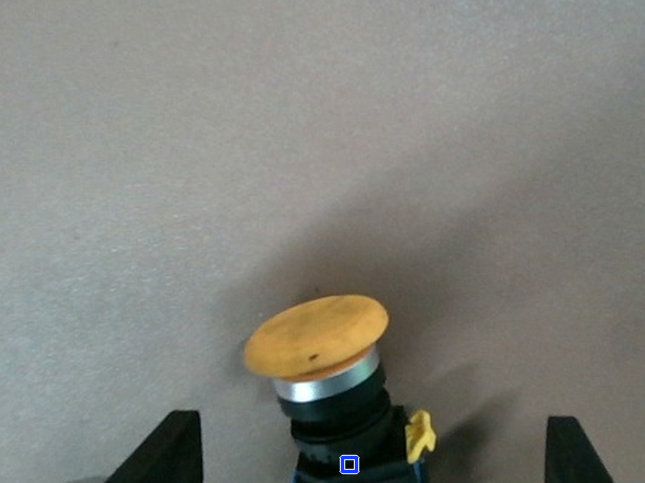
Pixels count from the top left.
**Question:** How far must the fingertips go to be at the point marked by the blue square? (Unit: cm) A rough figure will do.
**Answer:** 1 cm

